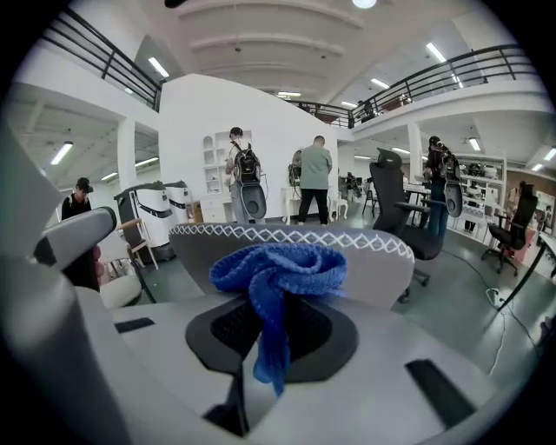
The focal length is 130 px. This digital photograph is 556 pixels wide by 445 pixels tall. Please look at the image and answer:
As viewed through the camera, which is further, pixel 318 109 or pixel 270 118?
pixel 318 109

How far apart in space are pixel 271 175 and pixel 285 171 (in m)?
0.31

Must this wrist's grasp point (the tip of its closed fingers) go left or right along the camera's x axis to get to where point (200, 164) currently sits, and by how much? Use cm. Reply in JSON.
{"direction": "left", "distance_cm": 145.2}

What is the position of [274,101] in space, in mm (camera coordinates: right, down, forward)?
(-81, -2450, 2167)

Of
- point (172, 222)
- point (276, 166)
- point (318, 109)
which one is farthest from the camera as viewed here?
point (318, 109)

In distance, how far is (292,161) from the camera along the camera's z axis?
2.59m

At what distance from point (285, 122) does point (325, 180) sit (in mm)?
1512

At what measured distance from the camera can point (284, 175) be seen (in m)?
2.63

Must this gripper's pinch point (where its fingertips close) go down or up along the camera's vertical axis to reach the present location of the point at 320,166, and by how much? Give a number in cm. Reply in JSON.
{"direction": "up", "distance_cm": 90.9}

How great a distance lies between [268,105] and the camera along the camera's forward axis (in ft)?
7.11

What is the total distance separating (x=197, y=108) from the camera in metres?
1.90

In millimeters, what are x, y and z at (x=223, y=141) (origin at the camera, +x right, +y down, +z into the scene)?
(-1018, -1477, 2150)

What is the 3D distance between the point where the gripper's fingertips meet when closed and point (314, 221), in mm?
2748

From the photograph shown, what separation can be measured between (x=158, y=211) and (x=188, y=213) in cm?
59.3

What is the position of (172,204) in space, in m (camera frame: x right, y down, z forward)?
(-1.753, -0.254, 1.834)

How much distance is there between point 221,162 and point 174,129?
131.5cm

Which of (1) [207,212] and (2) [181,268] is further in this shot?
(1) [207,212]

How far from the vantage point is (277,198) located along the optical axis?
2.73 meters

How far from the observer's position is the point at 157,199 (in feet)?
4.42

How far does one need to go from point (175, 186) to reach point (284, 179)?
2.06 m

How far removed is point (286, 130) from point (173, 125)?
2.35 meters

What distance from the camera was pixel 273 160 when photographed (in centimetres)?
247.5

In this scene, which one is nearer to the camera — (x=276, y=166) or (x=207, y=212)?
(x=207, y=212)

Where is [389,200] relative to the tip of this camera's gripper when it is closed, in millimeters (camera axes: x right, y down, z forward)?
(953, -219, 805)

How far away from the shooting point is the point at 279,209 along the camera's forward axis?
9.223ft

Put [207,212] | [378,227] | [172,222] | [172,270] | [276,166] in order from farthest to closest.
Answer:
[276,166]
[207,212]
[172,222]
[172,270]
[378,227]

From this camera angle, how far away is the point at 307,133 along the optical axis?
250.0 cm
